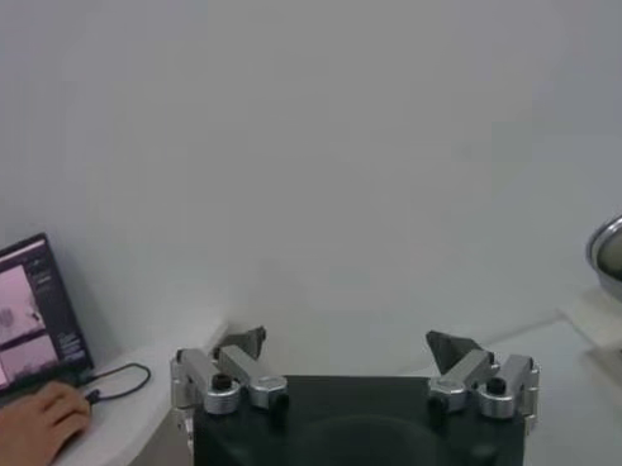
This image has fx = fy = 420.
| point (177,94) depth from viewpoint | 685 mm |
| viewer distance to point (207,158) | 698 mm |
| point (148,318) distance from viewpoint | 762 mm |
